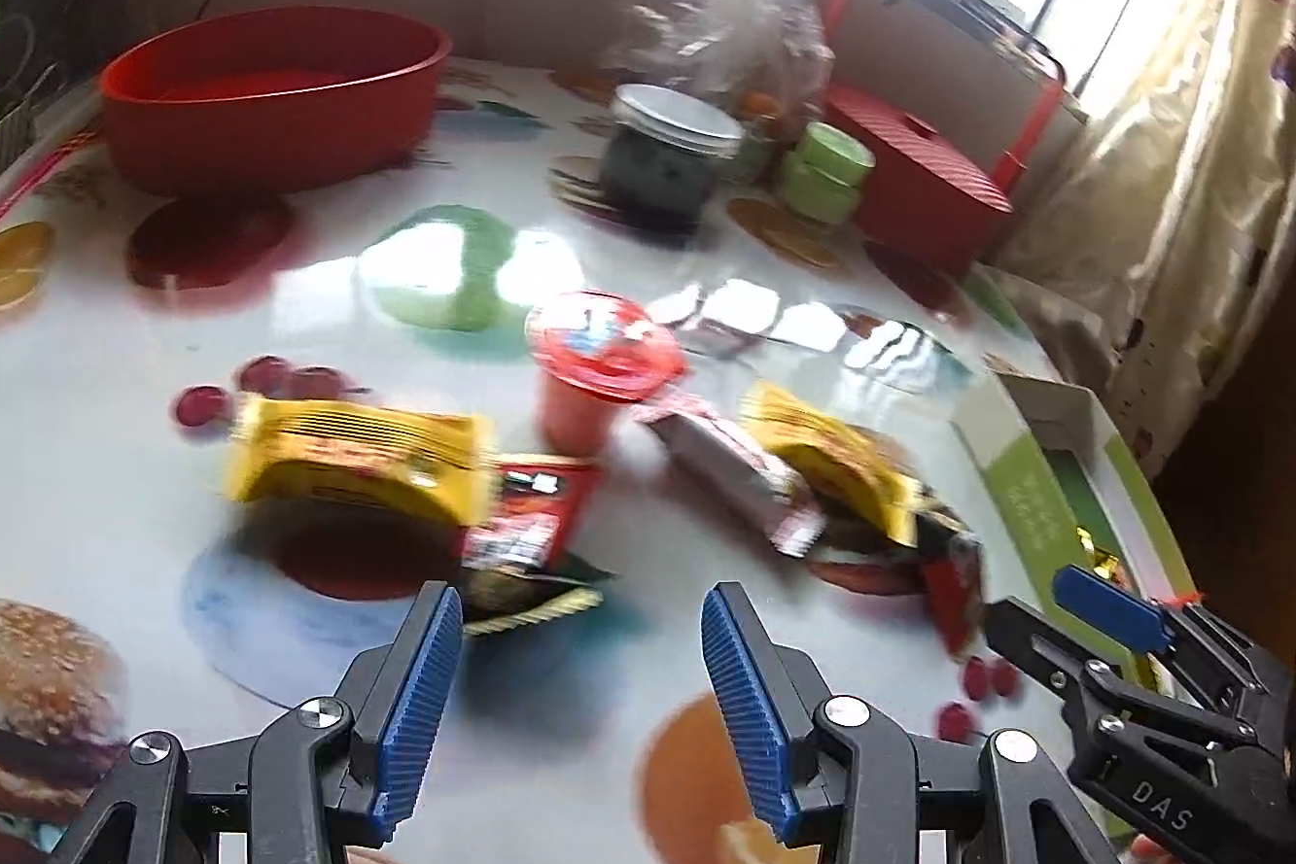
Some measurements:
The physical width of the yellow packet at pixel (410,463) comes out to 2.8 cm.
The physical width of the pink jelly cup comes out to 4.6 cm.
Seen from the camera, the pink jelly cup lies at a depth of 17.4 cm.
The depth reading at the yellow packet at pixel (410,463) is 16.3 cm.
